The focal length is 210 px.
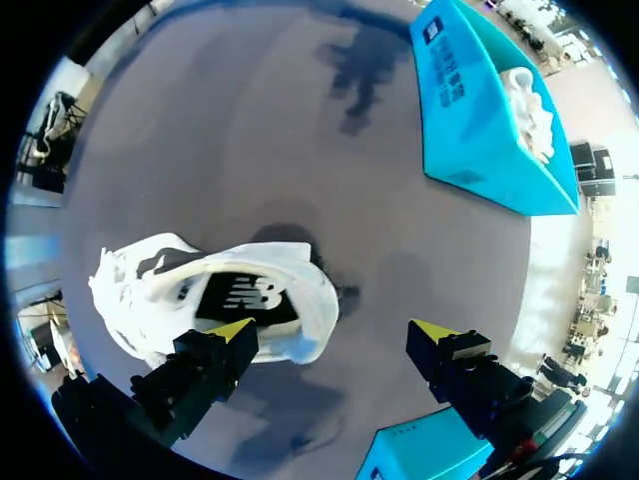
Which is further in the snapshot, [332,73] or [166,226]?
[332,73]

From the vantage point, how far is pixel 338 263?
8.83 inches

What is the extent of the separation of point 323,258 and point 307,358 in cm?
12.7

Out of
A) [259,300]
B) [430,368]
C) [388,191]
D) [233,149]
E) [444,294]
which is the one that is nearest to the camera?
[430,368]

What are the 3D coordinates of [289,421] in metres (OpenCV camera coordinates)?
(-0.065, 0.253, 0.220)

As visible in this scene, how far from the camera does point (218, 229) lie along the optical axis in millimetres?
196

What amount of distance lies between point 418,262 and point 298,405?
0.819 ft

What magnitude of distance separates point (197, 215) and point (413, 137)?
11.02 inches

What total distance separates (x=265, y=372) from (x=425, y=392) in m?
0.262

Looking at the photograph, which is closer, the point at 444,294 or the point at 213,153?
the point at 213,153

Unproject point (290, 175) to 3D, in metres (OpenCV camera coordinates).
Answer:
(-0.046, -0.074, 0.209)

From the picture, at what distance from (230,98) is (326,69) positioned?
0.132 metres

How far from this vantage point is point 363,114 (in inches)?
8.76

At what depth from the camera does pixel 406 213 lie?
0.783ft

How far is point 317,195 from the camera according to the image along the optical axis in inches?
8.51

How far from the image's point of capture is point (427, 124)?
0.744 ft

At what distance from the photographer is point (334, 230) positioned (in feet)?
0.728

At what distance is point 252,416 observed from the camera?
0.685 ft

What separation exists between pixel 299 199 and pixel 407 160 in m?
0.144

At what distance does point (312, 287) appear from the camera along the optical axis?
0.125 metres

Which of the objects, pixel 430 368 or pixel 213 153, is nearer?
pixel 430 368

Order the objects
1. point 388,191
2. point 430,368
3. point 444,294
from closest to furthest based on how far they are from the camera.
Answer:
1. point 430,368
2. point 388,191
3. point 444,294

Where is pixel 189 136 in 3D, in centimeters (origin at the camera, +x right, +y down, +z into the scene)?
(-17.1, -12.9, 18.0)
